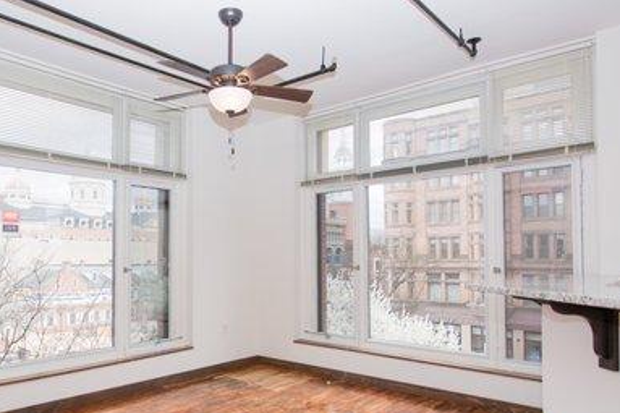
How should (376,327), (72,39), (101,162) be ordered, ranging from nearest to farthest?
(72,39) → (101,162) → (376,327)

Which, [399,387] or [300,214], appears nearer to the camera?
[399,387]

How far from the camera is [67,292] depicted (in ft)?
13.7

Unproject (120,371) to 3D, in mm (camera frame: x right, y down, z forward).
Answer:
(-1864, 1627, 4419)

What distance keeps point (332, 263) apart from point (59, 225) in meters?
3.03

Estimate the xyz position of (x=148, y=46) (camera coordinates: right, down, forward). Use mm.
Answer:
(-1267, -1239, 3699)

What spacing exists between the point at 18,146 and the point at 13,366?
188cm

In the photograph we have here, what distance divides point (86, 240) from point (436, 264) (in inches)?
136

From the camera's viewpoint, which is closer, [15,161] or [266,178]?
[15,161]

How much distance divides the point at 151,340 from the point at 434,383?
290 centimetres

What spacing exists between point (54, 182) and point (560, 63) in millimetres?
4513

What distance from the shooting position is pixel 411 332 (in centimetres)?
506

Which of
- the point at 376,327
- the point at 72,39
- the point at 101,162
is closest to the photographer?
the point at 72,39

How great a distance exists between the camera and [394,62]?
4569mm

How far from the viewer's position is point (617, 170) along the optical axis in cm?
399

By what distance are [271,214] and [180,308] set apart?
1.66 m

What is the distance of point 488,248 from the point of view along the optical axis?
15.2 ft

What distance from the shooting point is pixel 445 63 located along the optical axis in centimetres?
469

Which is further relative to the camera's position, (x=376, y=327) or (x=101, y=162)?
(x=376, y=327)

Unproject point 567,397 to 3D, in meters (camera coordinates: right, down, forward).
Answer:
(1.14, 0.86, 2.25)

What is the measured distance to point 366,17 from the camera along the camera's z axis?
146 inches

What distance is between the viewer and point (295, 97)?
3401mm

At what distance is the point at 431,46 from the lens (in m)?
4.29
